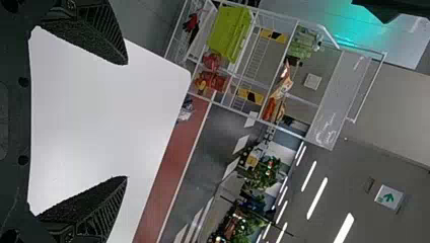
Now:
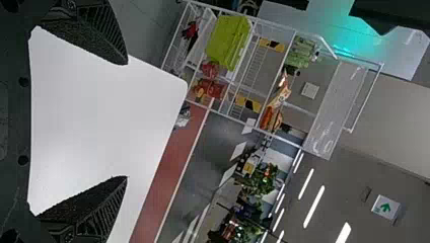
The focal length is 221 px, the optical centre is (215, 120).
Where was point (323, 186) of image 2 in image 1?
[325, 178]
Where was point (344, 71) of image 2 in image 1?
[346, 61]
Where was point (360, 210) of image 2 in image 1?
[364, 200]
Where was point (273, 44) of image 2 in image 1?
[275, 35]
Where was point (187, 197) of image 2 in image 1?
[190, 190]
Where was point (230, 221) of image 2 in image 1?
[234, 214]
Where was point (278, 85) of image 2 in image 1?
[280, 76]
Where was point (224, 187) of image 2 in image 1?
[227, 181]
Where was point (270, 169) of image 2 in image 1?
[273, 162]
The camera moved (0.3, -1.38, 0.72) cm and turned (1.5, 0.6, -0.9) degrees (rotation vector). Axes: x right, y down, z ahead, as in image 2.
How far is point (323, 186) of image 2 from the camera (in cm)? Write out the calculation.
Same point in image 1: (325, 178)
Lens distortion: small
Without the rotation = (325, 178) rotated by (-1.5, -0.6, 0.9) degrees = (322, 186)
Parallax in x = 322 - 323 = -1 px, too small to triangulate
Depth ≈ 620.7 cm
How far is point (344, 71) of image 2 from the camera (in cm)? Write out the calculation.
Same point in image 1: (346, 61)
Lens distortion: small
Without the rotation = (346, 61) rotated by (-1.5, -0.6, 0.9) degrees = (343, 70)
Parallax in x = 343 - 344 = -1 px, too small to triangulate
Depth ≈ 157.4 cm
